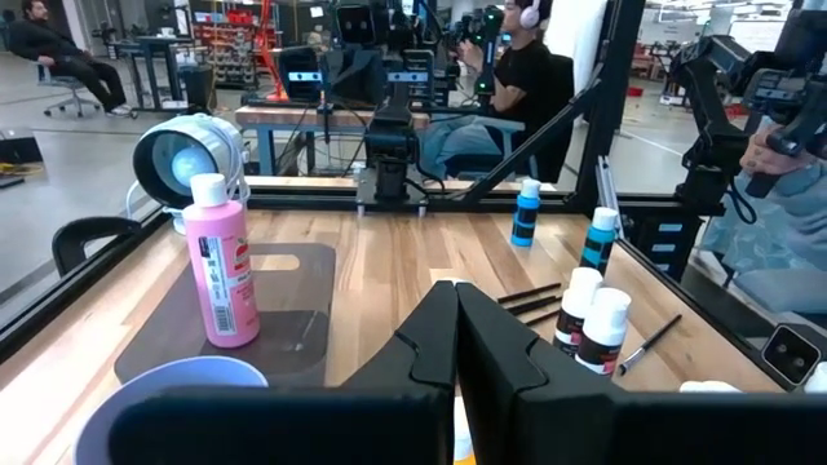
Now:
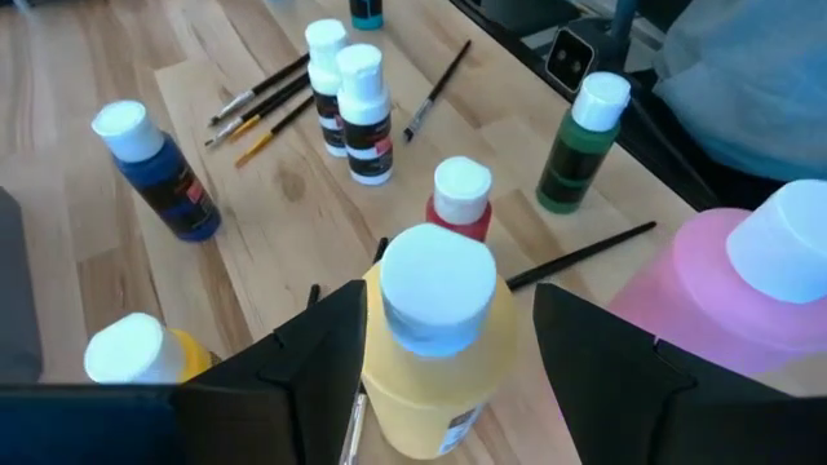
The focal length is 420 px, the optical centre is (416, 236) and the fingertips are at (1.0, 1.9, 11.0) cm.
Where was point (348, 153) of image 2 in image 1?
[578, 361]
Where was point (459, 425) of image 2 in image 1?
out of view
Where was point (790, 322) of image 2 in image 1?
out of view
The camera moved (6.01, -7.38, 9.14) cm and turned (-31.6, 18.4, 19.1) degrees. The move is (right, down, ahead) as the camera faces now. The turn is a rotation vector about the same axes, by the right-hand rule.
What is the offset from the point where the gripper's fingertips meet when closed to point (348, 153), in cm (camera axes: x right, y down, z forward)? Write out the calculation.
Match in image 1: (578, 361)
Lens distortion: small
Without the rotation = (578, 361) rotated by (31.6, -18.4, -19.1) degrees = (428, 90)
Disparity in x = 428 - 348 = 80 px
Pixels from centre = 428 - 416 = 12 px
Depth = (focal length * move right - pixels from centre * move ahead) / disparity = (420 * 6.01 - 12 * 9.14) / 80 = (2524.2 - 109.68) / 80 = 2414.52 / 80 = 30.2 cm
Right of the camera = (x - centre x) * depth / focal length = (348 - 416) * 30.2 / 420 = -4.9 cm
Down from the camera = (y - centre y) * depth / focal length = (153 - 236) * 30.2 / 420 = -6.0 cm
Offset = (right, down, depth) - fingertips = (-4.9, -6.0, 30.2) - (1.0, 1.9, 11.0) = (-5.9, -7.9, 19.2) cm
Between the fingers? no
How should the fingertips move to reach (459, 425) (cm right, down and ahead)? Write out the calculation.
Match in image 1: out of view, so can't triangulate
Depth ≈ 14.7 cm
Right of the camera = (x - centre x) * depth / focal length = (459 - 416) * 14.7 / 420 = 1.5 cm
Down from the camera = (y - centre y) * depth / focal length = (425 - 236) * 14.7 / 420 = 6.6 cm
Offset = (right, down, depth) - fingertips = (1.5, 6.6, 14.7) - (1.0, 1.9, 11.0) = (0.5, 4.7, 3.7) cm
Between the fingers? no
